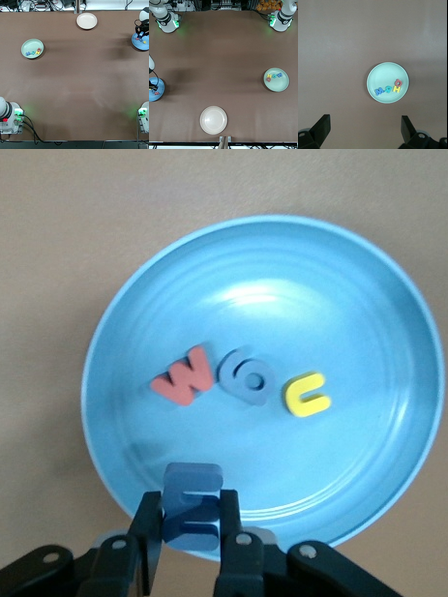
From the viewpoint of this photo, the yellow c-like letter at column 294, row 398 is 8.6 in away.
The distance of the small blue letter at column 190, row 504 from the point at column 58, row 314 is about 5.1 in.
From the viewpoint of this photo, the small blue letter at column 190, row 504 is 5.9 in away.
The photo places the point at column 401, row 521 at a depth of 10.1 in.
